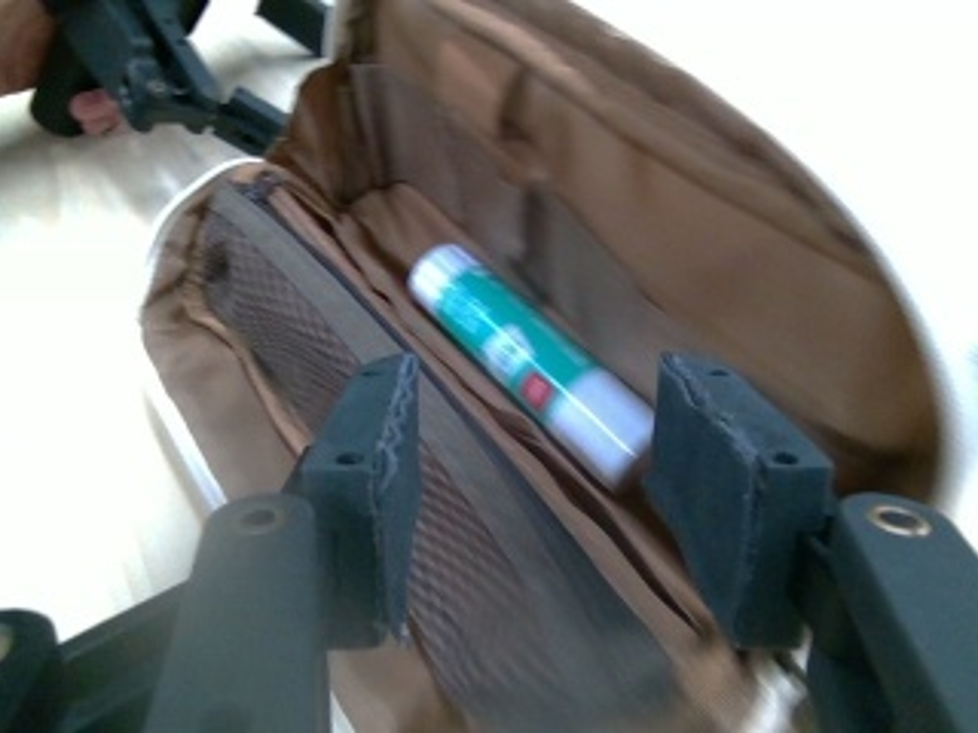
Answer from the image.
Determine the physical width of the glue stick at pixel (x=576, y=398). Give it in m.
Looks like 0.02 m.

